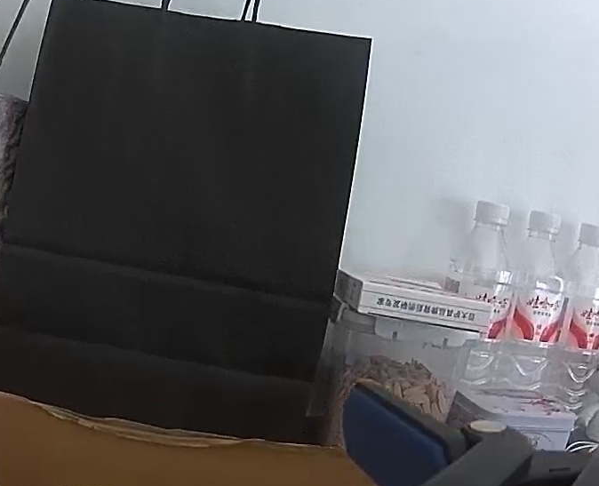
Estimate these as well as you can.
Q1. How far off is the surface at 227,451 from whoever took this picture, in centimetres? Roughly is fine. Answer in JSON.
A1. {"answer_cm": 34}

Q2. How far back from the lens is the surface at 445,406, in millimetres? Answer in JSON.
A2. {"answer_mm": 525}

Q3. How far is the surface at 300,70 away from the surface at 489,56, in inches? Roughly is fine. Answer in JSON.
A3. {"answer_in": 10}

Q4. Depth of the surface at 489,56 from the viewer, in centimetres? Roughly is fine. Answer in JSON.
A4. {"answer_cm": 63}

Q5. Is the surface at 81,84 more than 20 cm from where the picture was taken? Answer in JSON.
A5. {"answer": true}

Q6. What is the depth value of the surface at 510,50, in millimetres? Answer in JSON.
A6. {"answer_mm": 634}

